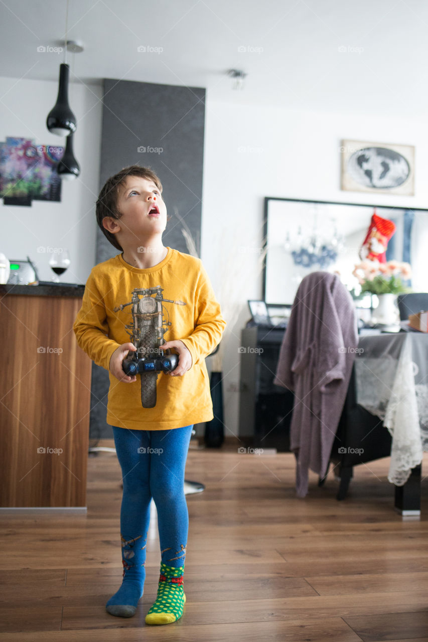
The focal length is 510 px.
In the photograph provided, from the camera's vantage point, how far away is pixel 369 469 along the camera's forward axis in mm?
2826

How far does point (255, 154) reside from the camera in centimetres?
389

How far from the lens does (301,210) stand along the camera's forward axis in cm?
388

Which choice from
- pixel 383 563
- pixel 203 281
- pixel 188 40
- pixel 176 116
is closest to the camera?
pixel 203 281

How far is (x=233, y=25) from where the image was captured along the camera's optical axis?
9.56 ft

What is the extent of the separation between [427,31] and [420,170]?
1.31 meters

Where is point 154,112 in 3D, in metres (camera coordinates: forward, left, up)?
(3.59, 0.42, 1.47)

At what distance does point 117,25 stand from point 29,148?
110cm

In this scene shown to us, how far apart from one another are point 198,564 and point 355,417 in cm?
101

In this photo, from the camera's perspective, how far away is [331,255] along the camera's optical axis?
12.7ft

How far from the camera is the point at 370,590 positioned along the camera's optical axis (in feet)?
4.32

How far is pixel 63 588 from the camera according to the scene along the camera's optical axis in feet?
4.23

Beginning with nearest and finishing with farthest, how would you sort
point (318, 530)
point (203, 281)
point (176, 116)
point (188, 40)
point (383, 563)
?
point (203, 281) < point (383, 563) < point (318, 530) < point (188, 40) < point (176, 116)

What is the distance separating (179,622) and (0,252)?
3045 millimetres

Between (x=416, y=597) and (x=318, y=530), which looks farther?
(x=318, y=530)

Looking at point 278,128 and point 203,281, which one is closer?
point 203,281

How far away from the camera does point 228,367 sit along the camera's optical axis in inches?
148

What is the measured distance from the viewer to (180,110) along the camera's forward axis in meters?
3.63

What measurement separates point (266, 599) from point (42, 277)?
2.85 meters

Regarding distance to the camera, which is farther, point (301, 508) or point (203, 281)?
point (301, 508)

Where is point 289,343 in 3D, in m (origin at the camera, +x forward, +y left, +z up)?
(2.36, -0.35, -0.11)

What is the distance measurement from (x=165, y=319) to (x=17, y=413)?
96cm

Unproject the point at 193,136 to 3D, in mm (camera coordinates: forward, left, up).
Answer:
(3648, 144, 1323)
